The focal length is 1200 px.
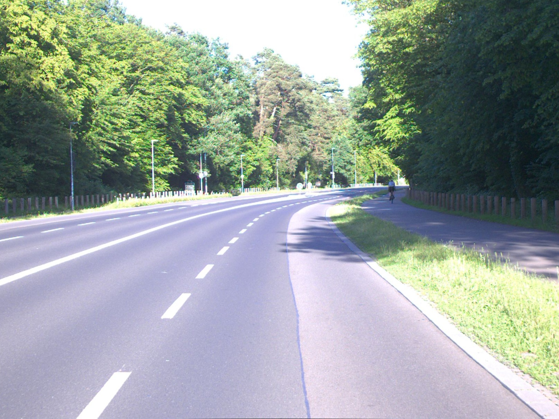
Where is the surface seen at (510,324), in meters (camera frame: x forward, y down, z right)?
(12.52, 1.20, 2.42)

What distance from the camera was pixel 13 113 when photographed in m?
71.8

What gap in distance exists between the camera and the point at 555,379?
9248mm

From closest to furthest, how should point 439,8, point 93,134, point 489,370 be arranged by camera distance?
point 489,370 < point 439,8 < point 93,134

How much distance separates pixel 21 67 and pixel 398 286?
54.6 meters

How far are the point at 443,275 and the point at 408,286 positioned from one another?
1415mm

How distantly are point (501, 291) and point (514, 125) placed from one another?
28.4m

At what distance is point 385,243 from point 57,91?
47205 mm

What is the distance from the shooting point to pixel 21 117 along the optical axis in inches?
2756

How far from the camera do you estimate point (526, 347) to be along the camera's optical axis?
1098 centimetres

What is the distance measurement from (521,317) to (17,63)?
60415 mm

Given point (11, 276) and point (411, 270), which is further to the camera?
point (411, 270)

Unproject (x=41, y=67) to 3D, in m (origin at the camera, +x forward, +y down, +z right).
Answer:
(68.40, -8.07, -13.61)

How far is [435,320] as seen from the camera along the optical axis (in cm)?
1342

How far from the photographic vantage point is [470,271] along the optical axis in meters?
18.2

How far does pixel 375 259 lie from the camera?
23500 mm

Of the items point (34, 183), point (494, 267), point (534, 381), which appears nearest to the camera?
point (534, 381)

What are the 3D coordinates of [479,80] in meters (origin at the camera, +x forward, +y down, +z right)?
(46.75, -5.03, 7.80)

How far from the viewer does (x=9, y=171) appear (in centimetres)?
6526

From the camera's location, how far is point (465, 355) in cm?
1068

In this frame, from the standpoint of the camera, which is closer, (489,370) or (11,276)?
(489,370)

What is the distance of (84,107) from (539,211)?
3675 centimetres

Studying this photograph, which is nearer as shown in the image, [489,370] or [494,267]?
[489,370]
